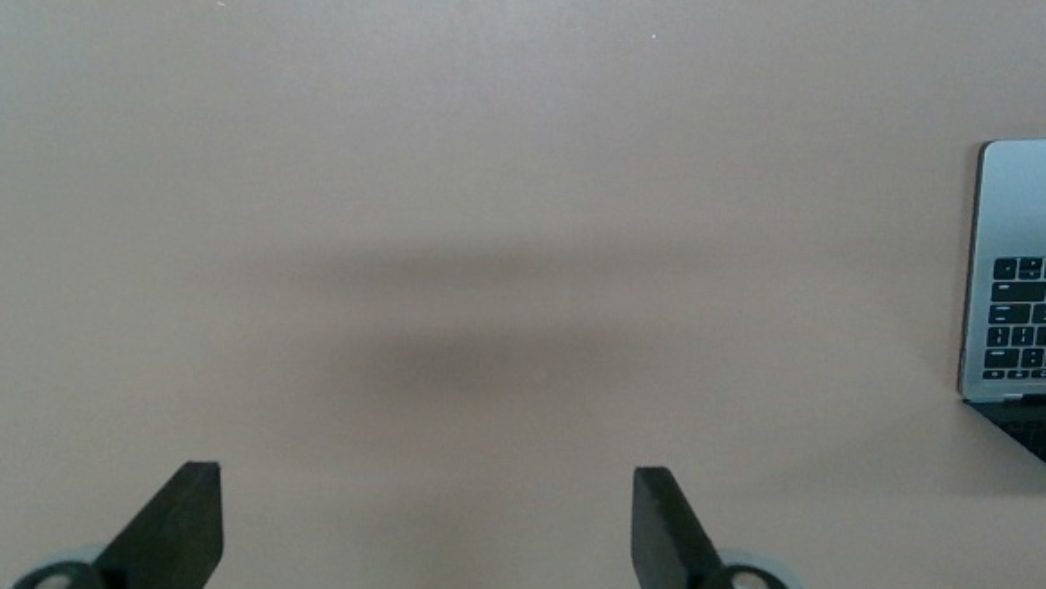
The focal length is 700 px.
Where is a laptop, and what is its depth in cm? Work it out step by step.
Position in the image: (1003, 335)
Edge pixels: (1001, 141), (1001, 427)
Size in pixels = 427 - 141 = 286 px
Actual size ≈ 21.9 cm
Distance from the camera = focal length · actual size / size in pixels = 700 · 21.9 / 286 = 53.6 cm
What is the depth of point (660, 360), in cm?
56.5
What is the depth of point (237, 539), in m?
0.608
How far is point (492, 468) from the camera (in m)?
0.587
